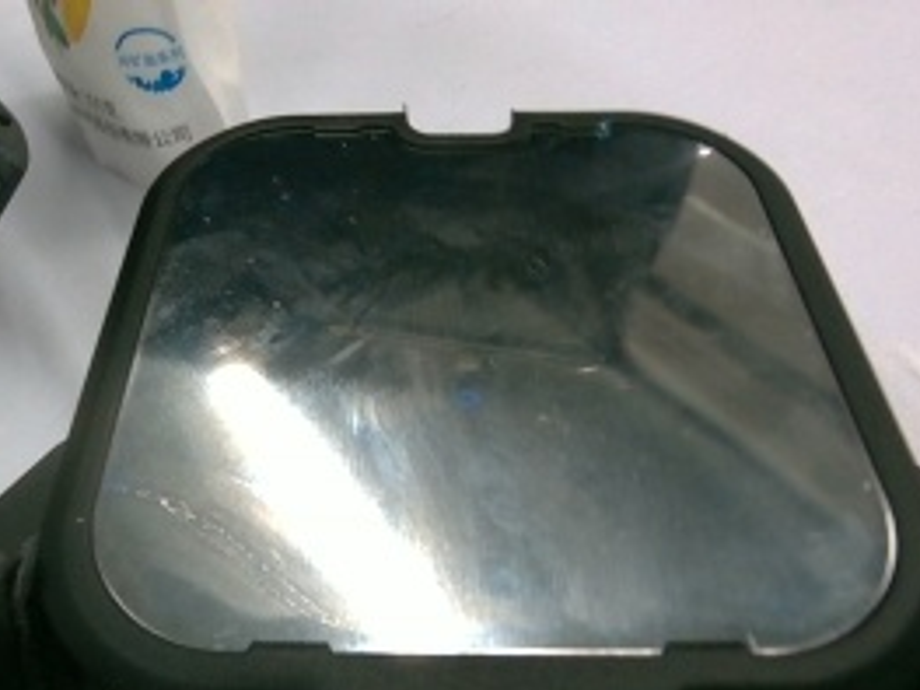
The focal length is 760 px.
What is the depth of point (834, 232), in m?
0.199
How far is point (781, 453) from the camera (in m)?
0.072
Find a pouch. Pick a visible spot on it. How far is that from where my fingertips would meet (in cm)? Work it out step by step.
Where the fingertips would meet: at (453, 463), depth ≈ 11.2 cm
Pouch: at (134, 82), depth ≈ 20.3 cm
Forward = object depth − fingertip depth = 20.3 − 11.2 = 9.1 cm
Right of the fingertips ≈ -7.8 cm
Down from the fingertips ≈ -9.7 cm
Straight-line distance = √(forward² + right² + down²) = √(9.1² + (-7.8)² + (-9.7)²) = 15.4 cm
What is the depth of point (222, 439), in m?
0.074
